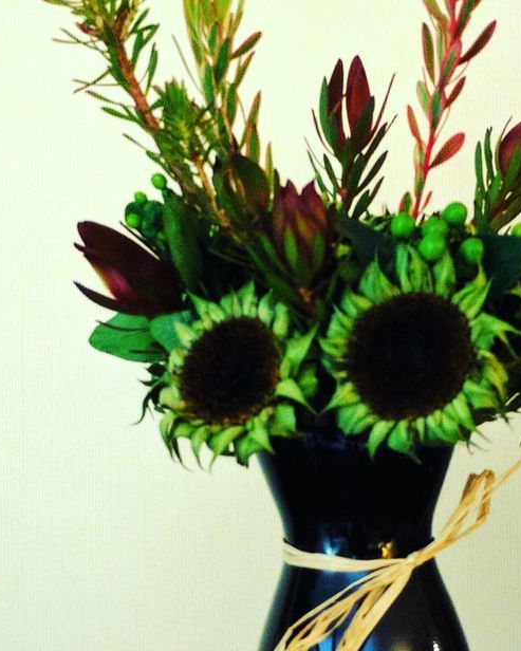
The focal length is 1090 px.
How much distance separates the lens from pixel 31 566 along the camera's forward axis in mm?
994

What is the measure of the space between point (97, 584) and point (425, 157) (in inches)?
21.1

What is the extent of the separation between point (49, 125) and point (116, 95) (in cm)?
7

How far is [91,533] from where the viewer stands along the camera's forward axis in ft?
3.25

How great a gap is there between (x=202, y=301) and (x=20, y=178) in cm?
48

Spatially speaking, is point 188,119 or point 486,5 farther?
point 486,5

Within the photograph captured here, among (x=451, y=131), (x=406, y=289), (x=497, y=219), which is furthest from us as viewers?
(x=451, y=131)

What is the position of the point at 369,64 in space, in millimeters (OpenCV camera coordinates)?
(97, -232, 974)

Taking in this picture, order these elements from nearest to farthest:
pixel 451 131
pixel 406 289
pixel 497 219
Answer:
pixel 406 289, pixel 497 219, pixel 451 131

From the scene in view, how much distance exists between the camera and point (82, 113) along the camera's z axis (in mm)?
991

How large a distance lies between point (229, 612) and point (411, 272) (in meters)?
0.53

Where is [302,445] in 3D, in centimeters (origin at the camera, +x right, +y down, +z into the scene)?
(2, 7, 61)

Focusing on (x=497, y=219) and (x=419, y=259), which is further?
(x=497, y=219)

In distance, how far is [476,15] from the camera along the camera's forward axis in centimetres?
98

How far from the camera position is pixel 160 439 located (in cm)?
99

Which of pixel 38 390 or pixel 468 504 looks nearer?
pixel 468 504

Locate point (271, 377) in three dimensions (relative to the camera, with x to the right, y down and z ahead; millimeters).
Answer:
(5, 26, 550)

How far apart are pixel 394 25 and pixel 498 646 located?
0.56 metres

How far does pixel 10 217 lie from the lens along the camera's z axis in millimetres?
997

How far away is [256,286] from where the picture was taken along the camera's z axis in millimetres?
587

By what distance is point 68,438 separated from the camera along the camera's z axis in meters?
0.99

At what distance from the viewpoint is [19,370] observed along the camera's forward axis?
3.26 feet

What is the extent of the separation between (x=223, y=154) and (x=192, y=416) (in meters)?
0.15
